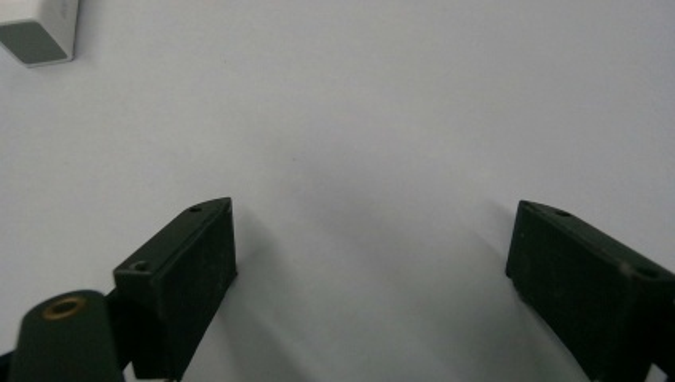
From the camera, how far is the point at (594, 123) (inches)? Roughly is fine. Return JSON.
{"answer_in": 5}

Camera-to-point at (629, 74) range (inches)? Roughly is fine. Return JSON.
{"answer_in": 5}

Kindly provide the distance between the point at (344, 307) and the point at (594, 123). Measure in inches. Roughly is fine. Return JSON.
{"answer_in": 4}

Let me check the distance from the point at (629, 74) to the point at (386, 172). Measure in inches. Roughly is fine. Return JSON.
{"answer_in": 4}

Tell which is farther away: the point at (344, 307) or the point at (386, 172). Return JSON.
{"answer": "point at (386, 172)"}

The point at (376, 177) is how far from the camera (inches)? Roughly is fine. Return JSON.
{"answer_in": 5}

How far does the camera sit from the point at (29, 215) (inches)? Roughly is fine. Return JSON.
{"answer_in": 4}

Work out how far the point at (288, 277) is from the camera's viewpoint. Measure in inches. Roughly is fine. Return JSON.
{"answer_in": 4}

